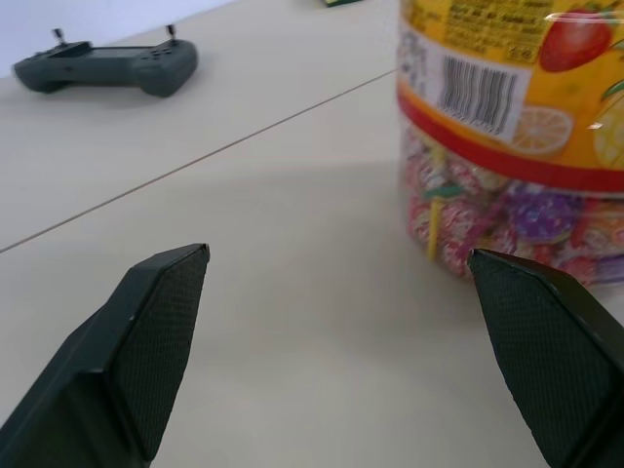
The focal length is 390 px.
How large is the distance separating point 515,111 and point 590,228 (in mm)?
53

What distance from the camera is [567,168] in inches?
4.63

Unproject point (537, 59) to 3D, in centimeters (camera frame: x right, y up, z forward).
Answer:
(6.2, 4.8, 10.4)

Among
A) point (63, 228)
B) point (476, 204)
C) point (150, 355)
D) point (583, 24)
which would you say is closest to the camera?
point (150, 355)

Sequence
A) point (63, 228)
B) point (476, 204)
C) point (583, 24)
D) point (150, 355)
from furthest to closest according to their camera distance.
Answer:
1. point (63, 228)
2. point (476, 204)
3. point (583, 24)
4. point (150, 355)

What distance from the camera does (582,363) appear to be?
0.061m

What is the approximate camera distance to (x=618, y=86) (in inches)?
3.88

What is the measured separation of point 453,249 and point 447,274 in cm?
2.2

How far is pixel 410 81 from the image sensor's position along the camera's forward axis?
147mm

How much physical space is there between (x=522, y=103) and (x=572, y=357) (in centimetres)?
8.1

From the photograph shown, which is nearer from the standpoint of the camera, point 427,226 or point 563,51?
point 563,51

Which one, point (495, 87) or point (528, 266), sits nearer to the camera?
point (528, 266)

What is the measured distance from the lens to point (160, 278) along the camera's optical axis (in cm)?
7.2

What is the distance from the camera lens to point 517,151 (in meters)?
0.124

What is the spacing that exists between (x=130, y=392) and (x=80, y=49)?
0.481 m

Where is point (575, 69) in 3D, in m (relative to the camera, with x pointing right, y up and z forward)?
(0.070, 0.044, 0.100)

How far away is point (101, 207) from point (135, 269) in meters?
0.220

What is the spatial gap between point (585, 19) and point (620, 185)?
5.2 cm

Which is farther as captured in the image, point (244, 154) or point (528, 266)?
point (244, 154)

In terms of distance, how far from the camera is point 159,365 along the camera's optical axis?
0.228 ft

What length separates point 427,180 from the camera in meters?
0.172

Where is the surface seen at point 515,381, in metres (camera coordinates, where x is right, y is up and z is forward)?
(0.042, -0.031, 0.079)

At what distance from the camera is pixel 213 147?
0.307 metres
